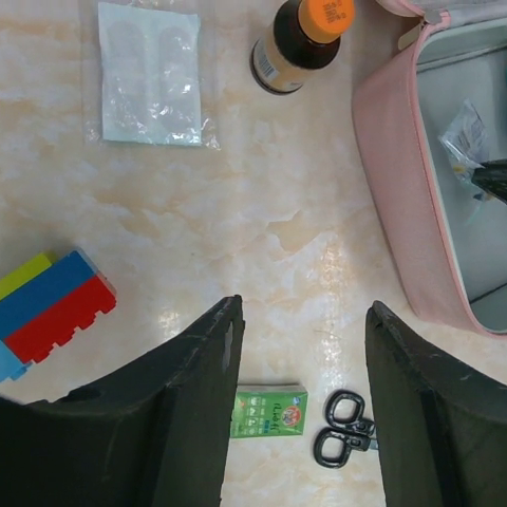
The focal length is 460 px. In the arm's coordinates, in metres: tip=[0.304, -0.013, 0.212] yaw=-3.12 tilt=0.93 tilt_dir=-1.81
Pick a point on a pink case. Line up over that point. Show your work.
Pink case: pixel (387, 113)
Going straight down, the gripper lands at: (211, 284)
Offset right in the picture ≈ 0.112 m
Offset up in the picture ≈ 0.120 m
Picture right, in the arm's axes = (cos(yaw), sin(yaw)) = (cos(-3.12), sin(-3.12)) = (-1.000, -0.022)
Picture up, in the arm's axes = (-sin(yaw), cos(yaw)) = (0.022, -1.000)
Move = offset right × picture right + offset up × picture up = 0.112 × (-1.000, -0.022) + 0.120 × (0.022, -1.000) = (-0.109, -0.122) m
Goal = tip + move = (0.304, -0.013) + (-0.109, -0.122) = (0.195, -0.135) m
Length of the move = √((-0.109)² + (-0.122)²) = 0.164 m
Lined up to begin with (within 0.02 m)? 0.164 ≥ 0.02, so no
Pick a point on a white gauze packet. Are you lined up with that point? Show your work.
White gauze packet: pixel (148, 37)
Going straight down, the gripper lands at: (211, 284)
Offset right in the picture ≈ -0.046 m
Offset up in the picture ≈ 0.167 m
Picture right, in the arm's axes = (cos(yaw), sin(yaw)) = (cos(-3.12), sin(-3.12)) = (-1.000, -0.022)
Picture up, in the arm's axes = (-sin(yaw), cos(yaw)) = (0.022, -1.000)
Move = offset right × picture right + offset up × picture up = -0.046 × (-1.000, -0.022) + 0.167 × (0.022, -1.000) = (0.050, -0.166) m
Goal = tip + move = (0.304, -0.013) + (0.050, -0.166) = (0.354, -0.179) m
Length of the move = √(0.050² + (-0.166)²) = 0.173 m
Lined up (within 0.02 m)? 0.173 ≥ 0.02, so no
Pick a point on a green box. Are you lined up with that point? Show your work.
Green box: pixel (268, 406)
Going straight down, the gripper lands at: (211, 284)
Offset right in the picture ≈ 0.040 m
Offset up in the picture ≈ -0.090 m
Picture right, in the arm's axes = (cos(yaw), sin(yaw)) = (cos(-3.12), sin(-3.12)) = (-1.000, -0.022)
Picture up, in the arm's axes = (-sin(yaw), cos(yaw)) = (0.022, -1.000)
Move = offset right × picture right + offset up × picture up = 0.040 × (-1.000, -0.022) + (-0.090) × (0.022, -1.000) = (-0.042, 0.089) m
Goal = tip + move = (0.304, -0.013) + (-0.042, 0.089) = (0.262, 0.076) m
Length of the move = √((-0.042)² + 0.089²) = 0.098 m
Lined up (within 0.02 m)? 0.098 ≥ 0.02, so no
